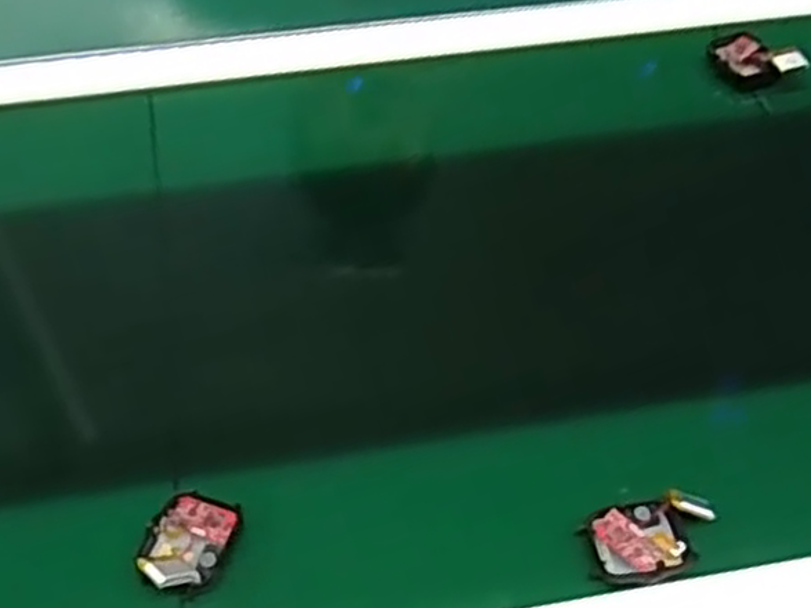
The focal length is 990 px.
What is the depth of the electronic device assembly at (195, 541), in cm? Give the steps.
Edges: (209, 498), (159, 591)
Physical size ~ 4.6 cm
Size in pixels = sqrt((209 - 159)**2 + (591 - 498)**2) = 106 px
Depth = focal length * physical size / size in pixels = 990 * 4.6 / 106 = 43.0 cm
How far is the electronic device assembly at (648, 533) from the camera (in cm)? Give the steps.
Edges: (591, 551), (716, 520)
Physical size ~ 5.8 cm
Size in pixels = sqrt((716 - 591)**2 + (551 - 520)**2) = 129 px
Depth = focal length * physical size / size in pixels = 990 * 5.8 / 129 = 44.5 cm
